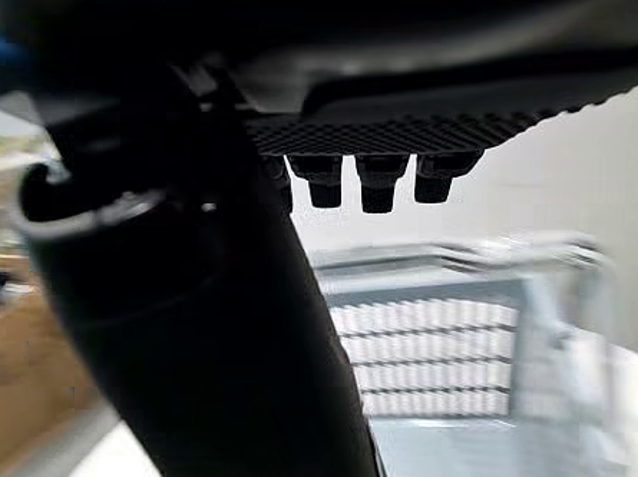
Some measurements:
what depth is the spot at <486, 295> at
Give it in millimetres. Number only.

379

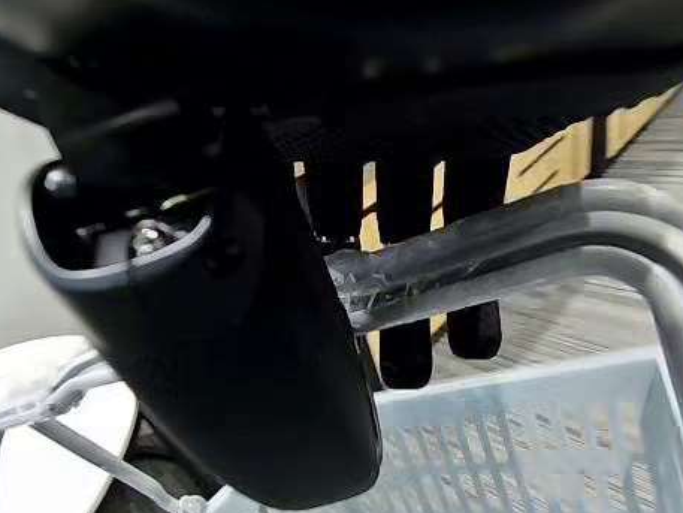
what depth is the spot at <543, 269> at
Give it in millimetres. Number only.

77

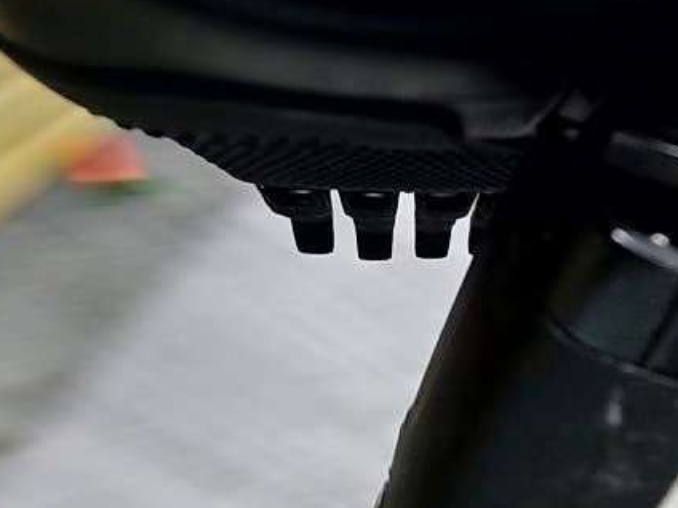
what depth is the spot at <235, 499> at
Give it in millimetres. Number only.

639

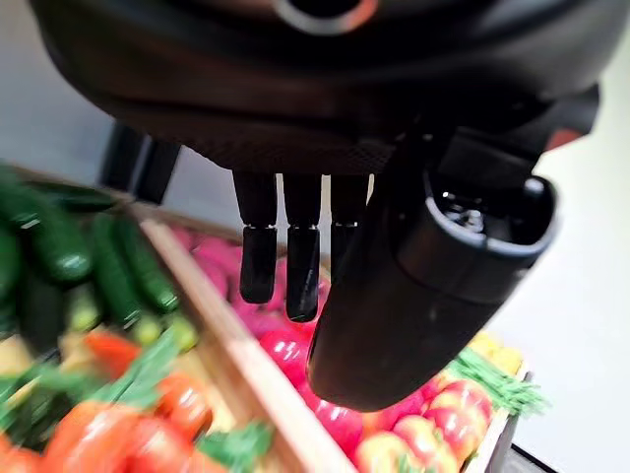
what depth is the spot at <30, 333> at
Give it in millimetres. Number only.

231

